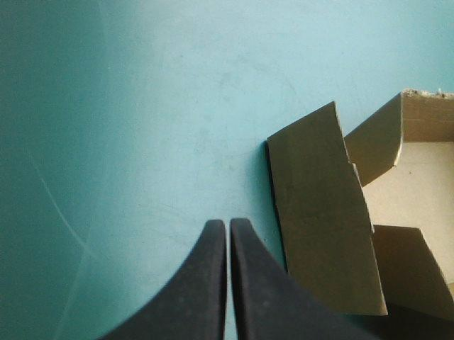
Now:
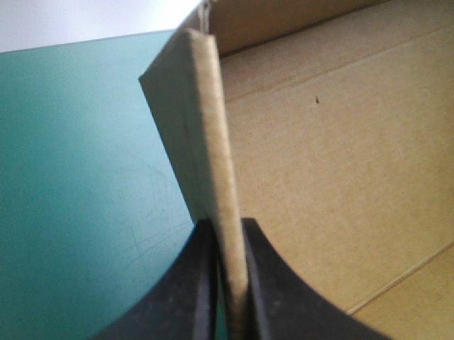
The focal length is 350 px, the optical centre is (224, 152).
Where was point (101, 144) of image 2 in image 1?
[257, 55]
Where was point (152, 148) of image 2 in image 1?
[300, 80]
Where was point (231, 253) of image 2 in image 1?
moved
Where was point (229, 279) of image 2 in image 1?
moved
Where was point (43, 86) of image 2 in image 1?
out of view
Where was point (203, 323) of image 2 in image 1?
on the gripper
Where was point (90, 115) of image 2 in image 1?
[254, 26]
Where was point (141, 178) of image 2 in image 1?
[284, 101]
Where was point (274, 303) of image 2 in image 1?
on the gripper
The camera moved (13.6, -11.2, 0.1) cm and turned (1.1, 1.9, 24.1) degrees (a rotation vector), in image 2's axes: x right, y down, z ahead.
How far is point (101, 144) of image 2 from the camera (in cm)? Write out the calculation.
Match in image 1: (257, 55)
Lens distortion: small
With the camera's turn undone = (257, 55) rotated by (-1.1, -1.9, -24.1) degrees = (205, 59)
Parallax in x = 205 − 101 = 104 px
Pixels from centre = 205 − 224 = -19 px
Depth = (focal length × move right − pixels from centre × move ahead) / parallax = (350 × 13.6 − (-19) × 0.1) / 104 = (4760 − (-1.9)) / 104 = 4761.9 / 104 = 45.8 cm
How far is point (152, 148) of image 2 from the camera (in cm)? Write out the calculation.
Match in image 1: (300, 80)
Lens distortion: small
With the camera's turn undone = (300, 80) rotated by (-1.1, -1.9, -24.1) degrees = (254, 65)
Parallax in x = 254 − 152 = 102 px
Pixels from centre = 254 − 224 = 30 px
Depth = (focal length × move right − pixels from centre × move ahead) / parallax = (350 × 13.6 − 30 × 0.1) / 102 = (4760 − 3) / 102 = 4757 / 102 = 46.6 cm
